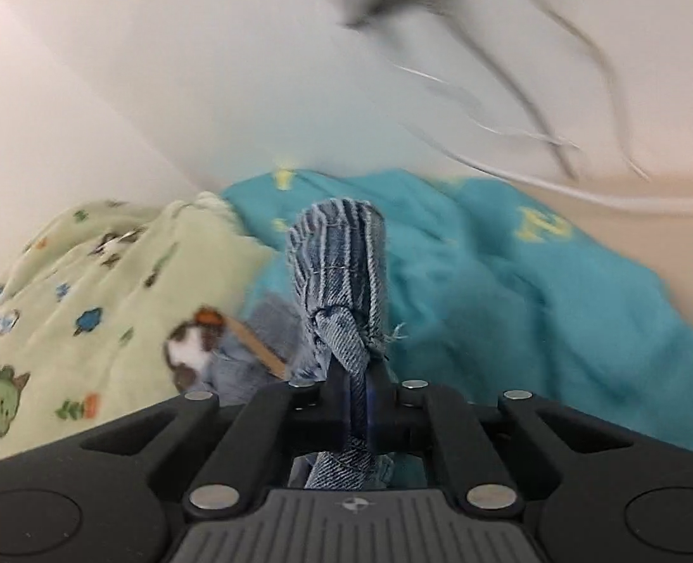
What distance separates point (401, 255) from the camera? (Unit: mm) Answer: Approx. 379mm
What distance separates point (379, 80) from the camera? (Unit: mm) Answer: Approx. 430mm
What distance separates point (194, 152) from the camera? (Unit: mm) Answer: Approx. 976mm
What distance separates point (637, 314) from the camera? (Unit: mm) Answer: Approx. 198mm
What distance separates point (168, 140) from the camera? (Unit: mm) Answer: Approx. 997mm
What distance separates point (381, 102) from the camera? (Unit: mm) Answer: Approx. 461mm
Report the point-to-point distance between point (95, 9) and point (381, 102). (Unit: mm) Answer: Approx. 538mm
Distance of point (95, 9) from the lens? (Unit: mm) Answer: Approx. 601mm
